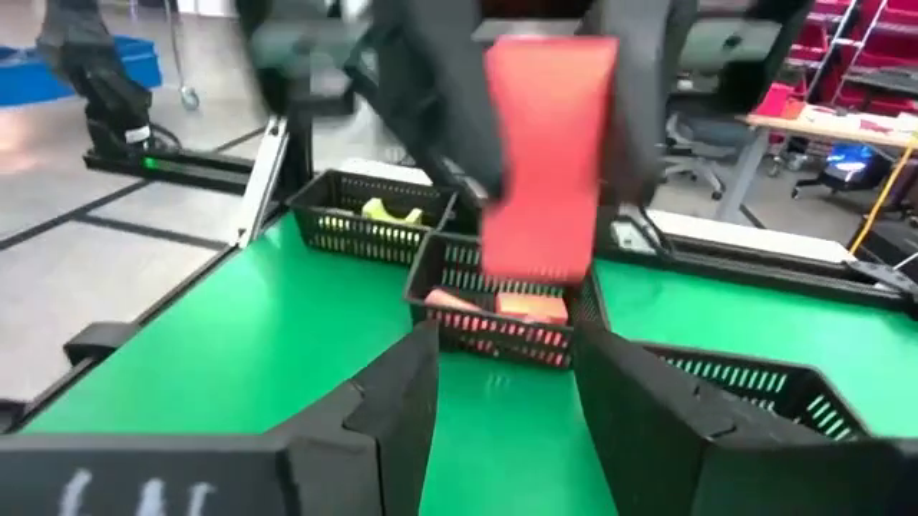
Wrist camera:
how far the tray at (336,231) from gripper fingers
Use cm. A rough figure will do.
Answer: 36 centimeters.
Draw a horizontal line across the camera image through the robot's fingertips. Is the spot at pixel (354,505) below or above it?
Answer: Below.
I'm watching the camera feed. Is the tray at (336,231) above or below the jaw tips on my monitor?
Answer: Above.
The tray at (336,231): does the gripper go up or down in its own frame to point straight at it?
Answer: Down.
